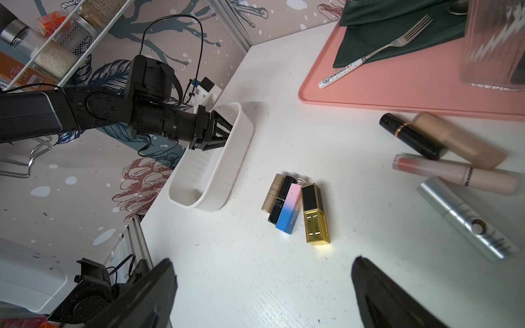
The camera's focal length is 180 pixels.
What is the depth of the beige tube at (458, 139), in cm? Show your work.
Actual span: about 2.3 cm
Endpoints: (452, 151), (463, 131)
Span in pixels = sqrt((463 - 452)^2 + (151 - 131)^2) = 23 px
Depth = focal length * actual span / span in pixels = 180 * 2.3 / 23 = 18.0 cm
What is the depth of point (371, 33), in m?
0.352
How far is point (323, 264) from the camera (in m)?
0.236
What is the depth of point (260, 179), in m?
0.365
